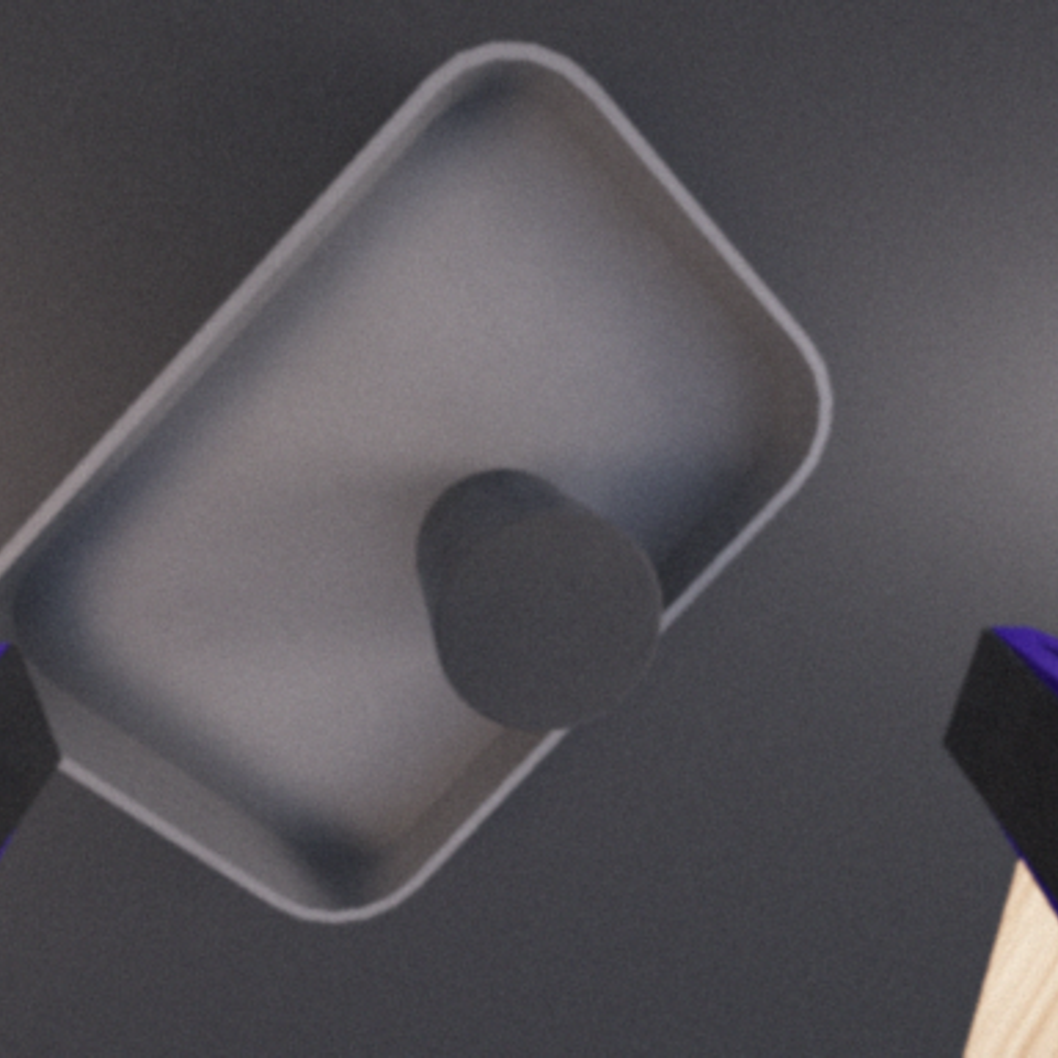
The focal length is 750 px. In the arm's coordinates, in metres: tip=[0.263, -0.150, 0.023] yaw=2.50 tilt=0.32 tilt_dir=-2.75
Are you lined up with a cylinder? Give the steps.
Cylinder: pixel (535, 602)
Spot straight below the gripper: (468, 611)
Error right in the image: about 0.010 m
Error up in the image: about 0.001 m
Image right, in the arm's axes = (cos(yaw), sin(yaw)) = (cos(2.50), sin(2.50)) = (-0.801, 0.598)
Image up, in the arm's axes = (-sin(yaw), cos(yaw)) = (-0.598, -0.801)
Move = error right * image right + error up * image up = 0.010 * (-0.801, 0.598) + 0.001 * (-0.598, -0.801) = (-0.009, 0.005) m
Goal = tip + move = (0.263, -0.150) + (-0.009, 0.005) = (0.254, -0.145) m
Length of the move = sqrt((-0.009)^2 + 0.005^2) = 0.010 m
Lined up (within 0.02 m)? 0.010 < 0.02, so yes
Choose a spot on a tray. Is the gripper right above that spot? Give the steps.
Tray: pixel (332, 450)
Spot straight below the gripper: (468, 611)
Error right in the image: about -0.019 m
Error up in the image: about 0.018 m
Image right, in the arm's axes = (cos(yaw), sin(yaw)) = (cos(2.50), sin(2.50)) = (-0.801, 0.598)
Image up, in the arm's axes = (-sin(yaw), cos(yaw)) = (-0.598, -0.801)
Move = error right * image right + error up * image up = -0.019 * (-0.801, 0.598) + 0.018 * (-0.598, -0.801) = (0.004, -0.026) m
Goal = tip + move = (0.263, -0.150) + (0.004, -0.026) = (0.267, -0.176) m
Length of the move = sqrt(0.004^2 + (-0.026)^2) = 0.026 m
Lined up (within 0.02 m)? 0.026 >= 0.02, so no
